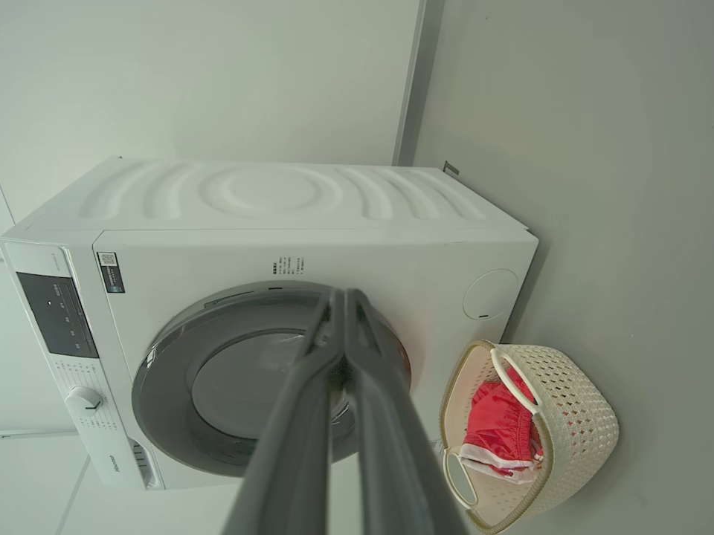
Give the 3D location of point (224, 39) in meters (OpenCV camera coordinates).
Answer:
(-0.303, -0.525, 0.806)

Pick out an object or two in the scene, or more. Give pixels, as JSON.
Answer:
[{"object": "door", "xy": [242, 386]}, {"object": "basket", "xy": [580, 426]}]

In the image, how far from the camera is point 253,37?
0.817 m

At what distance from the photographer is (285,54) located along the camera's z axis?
0.849 metres

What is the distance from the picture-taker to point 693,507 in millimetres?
381

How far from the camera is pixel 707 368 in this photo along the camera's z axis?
37.6cm

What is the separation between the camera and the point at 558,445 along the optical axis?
1.350 ft

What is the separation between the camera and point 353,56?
2.902 feet

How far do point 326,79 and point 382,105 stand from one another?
161 mm

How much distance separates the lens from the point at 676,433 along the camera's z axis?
0.403 metres

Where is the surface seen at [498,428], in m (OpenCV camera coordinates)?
(0.203, 0.232, 0.544)

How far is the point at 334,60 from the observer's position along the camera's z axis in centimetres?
88.0
